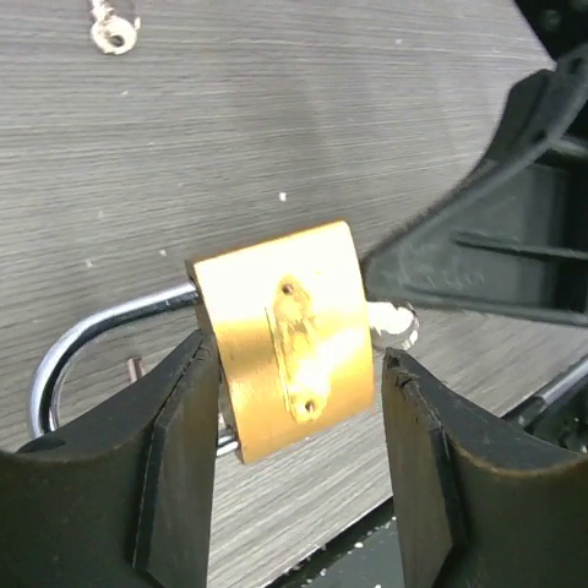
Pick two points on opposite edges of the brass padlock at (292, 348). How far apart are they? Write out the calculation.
Real span ≈ 6.0 cm
Opposite edges: (266, 242), (313, 432)
Apparent span = √((313 - 266)² + (432 - 242)²) = 196 px
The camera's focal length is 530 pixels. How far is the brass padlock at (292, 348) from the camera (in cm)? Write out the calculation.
Distance = focal length × real span / apparent span = 530 × 6.0 / 196 = 16.2 cm
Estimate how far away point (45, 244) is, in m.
0.221
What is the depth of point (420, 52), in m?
0.405
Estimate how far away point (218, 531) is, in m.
0.250
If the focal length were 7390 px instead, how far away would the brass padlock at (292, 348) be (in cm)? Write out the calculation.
Distance = focal length × real span / apparent span = 7390 × 6.0 / 196 = 226.2 cm
